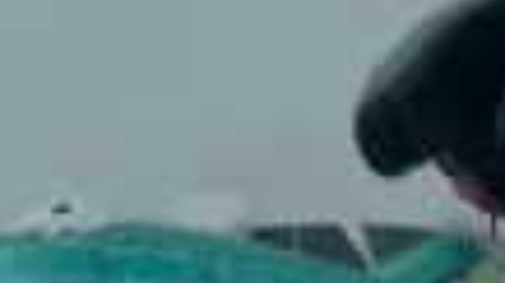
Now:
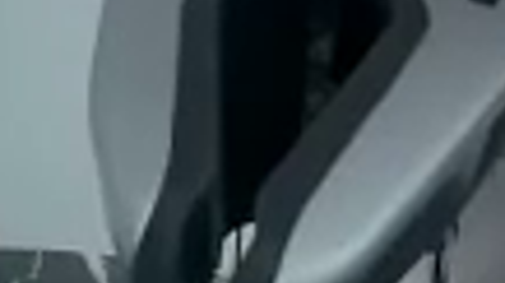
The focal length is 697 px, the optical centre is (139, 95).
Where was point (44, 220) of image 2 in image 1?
[297, 194]
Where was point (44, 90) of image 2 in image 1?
[282, 65]
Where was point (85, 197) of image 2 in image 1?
[335, 166]
